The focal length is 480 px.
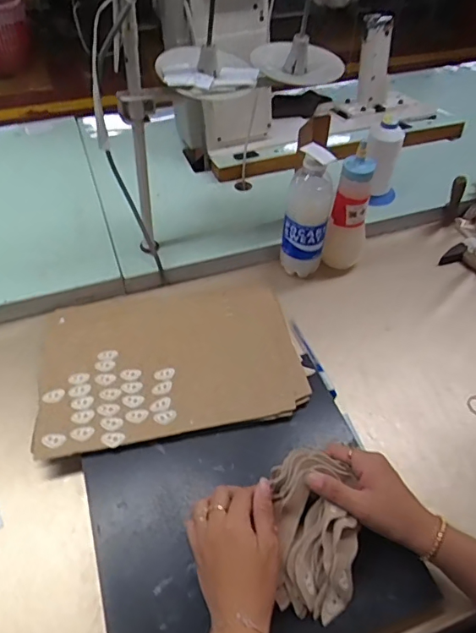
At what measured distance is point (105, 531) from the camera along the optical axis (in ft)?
1.61

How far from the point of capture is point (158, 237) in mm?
878

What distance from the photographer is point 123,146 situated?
2.077ft

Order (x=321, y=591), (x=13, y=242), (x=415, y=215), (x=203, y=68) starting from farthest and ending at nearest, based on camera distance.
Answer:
(x=415, y=215), (x=13, y=242), (x=203, y=68), (x=321, y=591)

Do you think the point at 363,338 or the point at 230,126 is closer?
the point at 363,338

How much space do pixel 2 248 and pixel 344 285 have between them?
52.3 centimetres

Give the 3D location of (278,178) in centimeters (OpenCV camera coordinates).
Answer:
(7.3, -24.9, 86.9)

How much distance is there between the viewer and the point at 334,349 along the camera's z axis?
25.79 inches

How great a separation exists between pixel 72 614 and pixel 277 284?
1.606ft

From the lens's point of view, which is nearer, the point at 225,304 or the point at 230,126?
the point at 225,304

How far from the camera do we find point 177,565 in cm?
47.2

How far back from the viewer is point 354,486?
46.5cm

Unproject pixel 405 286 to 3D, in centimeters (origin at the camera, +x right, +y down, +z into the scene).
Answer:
(26.0, -4.6, 74.9)

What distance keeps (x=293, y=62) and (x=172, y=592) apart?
638mm

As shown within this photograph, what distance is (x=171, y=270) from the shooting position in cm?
74.4

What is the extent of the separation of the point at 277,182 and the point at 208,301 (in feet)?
0.98

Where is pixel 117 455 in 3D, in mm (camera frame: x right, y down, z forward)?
(-133, 154, 535)

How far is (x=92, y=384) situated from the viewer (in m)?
0.60

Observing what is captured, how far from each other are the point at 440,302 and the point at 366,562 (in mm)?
414

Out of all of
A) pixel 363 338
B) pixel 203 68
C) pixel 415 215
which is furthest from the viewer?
pixel 415 215

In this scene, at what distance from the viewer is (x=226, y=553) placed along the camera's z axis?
0.42 metres

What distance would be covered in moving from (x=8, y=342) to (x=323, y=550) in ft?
1.59

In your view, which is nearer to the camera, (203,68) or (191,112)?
(203,68)
